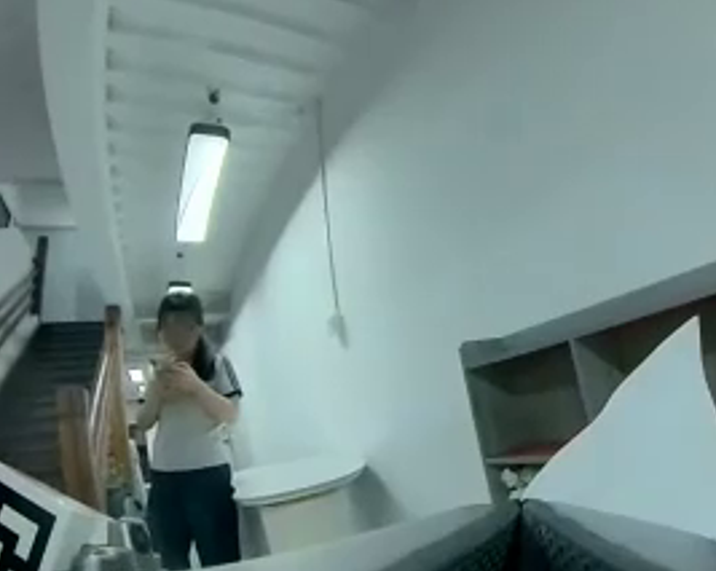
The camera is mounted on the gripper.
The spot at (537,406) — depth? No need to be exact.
3 ft.

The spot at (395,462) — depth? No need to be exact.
5 ft.

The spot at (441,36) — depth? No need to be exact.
4 ft.

